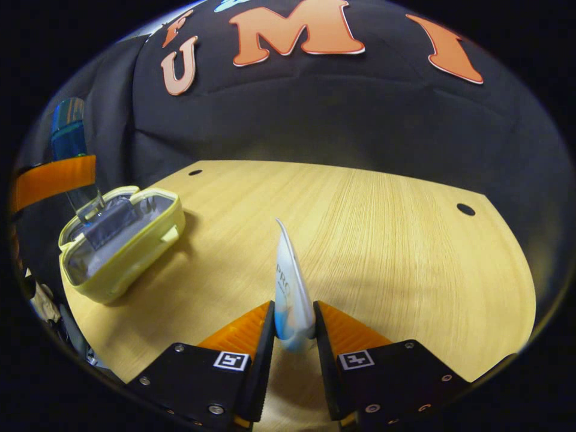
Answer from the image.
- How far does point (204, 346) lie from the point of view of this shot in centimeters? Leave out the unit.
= 7.1
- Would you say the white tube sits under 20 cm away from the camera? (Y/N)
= Y
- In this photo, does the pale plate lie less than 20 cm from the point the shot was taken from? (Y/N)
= can't see any pale plate
